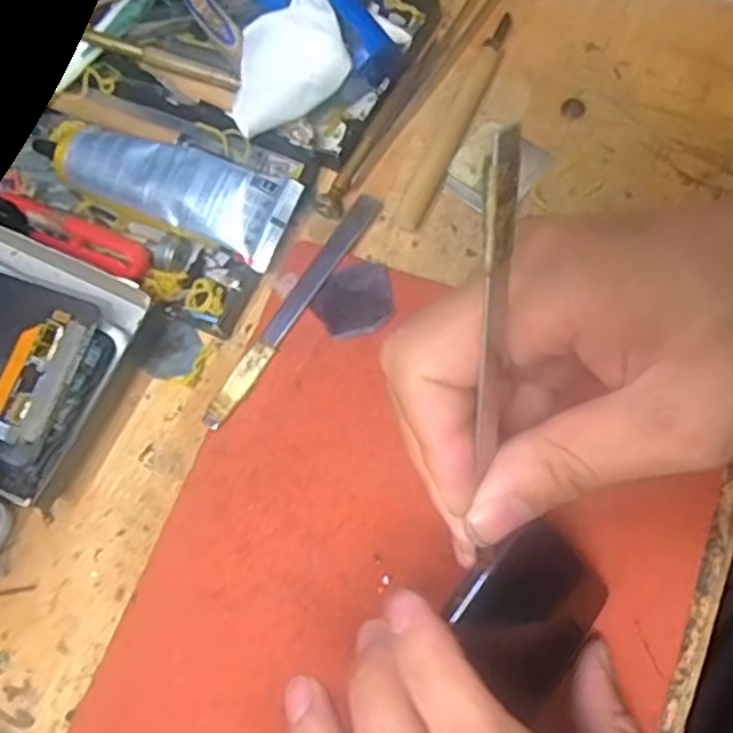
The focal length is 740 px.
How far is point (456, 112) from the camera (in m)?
0.347
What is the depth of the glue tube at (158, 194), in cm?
34.2
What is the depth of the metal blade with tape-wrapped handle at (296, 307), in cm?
33.0
